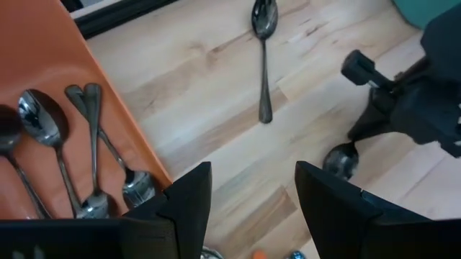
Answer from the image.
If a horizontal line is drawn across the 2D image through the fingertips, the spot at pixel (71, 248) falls below it.
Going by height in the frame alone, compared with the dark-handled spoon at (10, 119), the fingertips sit lower.
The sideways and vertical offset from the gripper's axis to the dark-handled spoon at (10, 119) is 269 mm to the left and 23 mm down.
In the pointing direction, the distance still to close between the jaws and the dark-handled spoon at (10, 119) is 160 mm.
